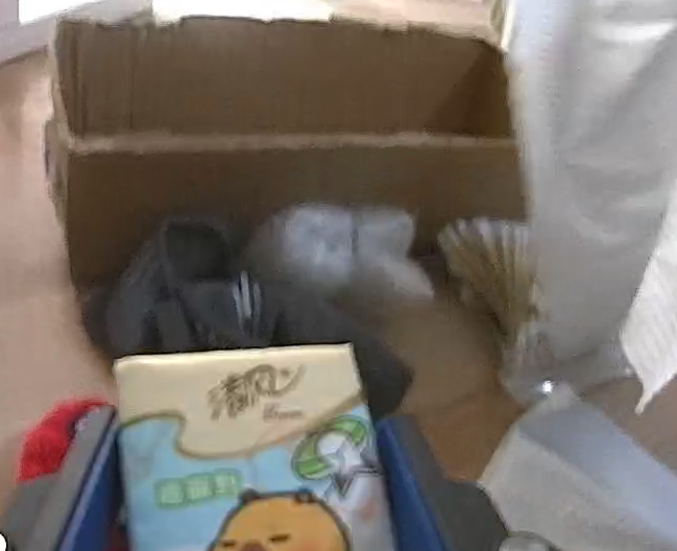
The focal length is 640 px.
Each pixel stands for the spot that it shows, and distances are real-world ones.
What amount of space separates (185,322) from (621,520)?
0.17 meters

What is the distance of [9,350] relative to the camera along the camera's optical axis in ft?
0.69

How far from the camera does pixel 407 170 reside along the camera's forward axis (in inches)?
9.90

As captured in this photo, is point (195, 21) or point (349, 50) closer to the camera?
point (195, 21)

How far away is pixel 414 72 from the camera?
1.219 ft

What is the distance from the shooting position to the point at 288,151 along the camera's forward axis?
22.3 cm

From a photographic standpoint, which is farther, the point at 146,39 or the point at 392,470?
the point at 146,39

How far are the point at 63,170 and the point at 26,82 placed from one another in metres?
0.20

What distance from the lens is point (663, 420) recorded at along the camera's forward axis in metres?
0.26

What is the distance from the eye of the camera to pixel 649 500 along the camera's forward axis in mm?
223

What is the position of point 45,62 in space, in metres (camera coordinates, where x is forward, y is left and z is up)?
(0.381, 0.194, 0.145)

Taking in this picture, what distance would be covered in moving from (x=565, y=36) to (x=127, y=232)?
0.17 meters

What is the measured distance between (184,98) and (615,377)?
0.26 meters

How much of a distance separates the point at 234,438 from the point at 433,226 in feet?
0.66

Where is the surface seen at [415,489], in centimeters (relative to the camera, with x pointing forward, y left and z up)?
(9.3, -1.2, -3.2)

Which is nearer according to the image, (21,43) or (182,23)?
(182,23)

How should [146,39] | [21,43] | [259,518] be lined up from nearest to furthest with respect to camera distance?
[259,518] → [146,39] → [21,43]

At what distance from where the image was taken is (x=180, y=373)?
0.11 metres

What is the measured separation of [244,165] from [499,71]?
223mm

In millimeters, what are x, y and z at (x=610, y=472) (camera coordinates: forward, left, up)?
(226, -108, -75)

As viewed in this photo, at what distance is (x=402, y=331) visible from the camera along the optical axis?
26.7 cm

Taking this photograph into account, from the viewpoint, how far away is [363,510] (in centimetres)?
10.2

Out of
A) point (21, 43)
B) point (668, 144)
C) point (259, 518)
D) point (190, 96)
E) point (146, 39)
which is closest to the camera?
point (259, 518)
